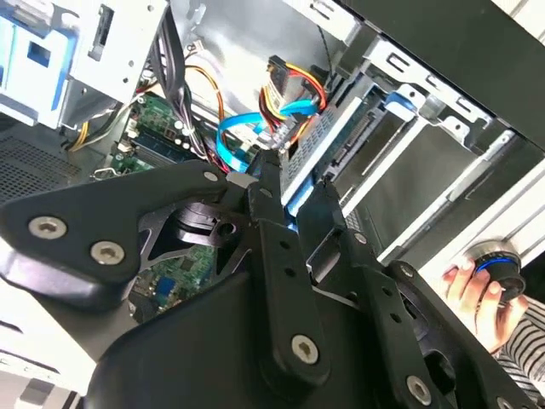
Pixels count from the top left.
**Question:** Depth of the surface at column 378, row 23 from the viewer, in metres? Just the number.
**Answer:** 0.158

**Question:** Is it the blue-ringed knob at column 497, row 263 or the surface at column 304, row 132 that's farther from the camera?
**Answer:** blue-ringed knob at column 497, row 263

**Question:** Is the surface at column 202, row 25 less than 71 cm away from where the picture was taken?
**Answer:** yes

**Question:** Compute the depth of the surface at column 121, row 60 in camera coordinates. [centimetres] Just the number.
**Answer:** 18.3

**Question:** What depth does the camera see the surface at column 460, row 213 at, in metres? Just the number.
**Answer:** 0.212

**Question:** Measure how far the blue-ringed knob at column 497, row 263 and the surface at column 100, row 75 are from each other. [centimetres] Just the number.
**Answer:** 46.9

